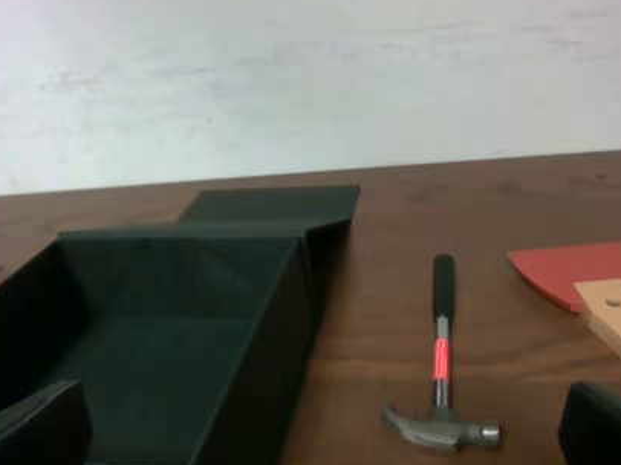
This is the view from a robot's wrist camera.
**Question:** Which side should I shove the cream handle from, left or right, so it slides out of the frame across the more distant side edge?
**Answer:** right

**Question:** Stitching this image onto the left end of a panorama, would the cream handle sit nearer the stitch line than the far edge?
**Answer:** yes

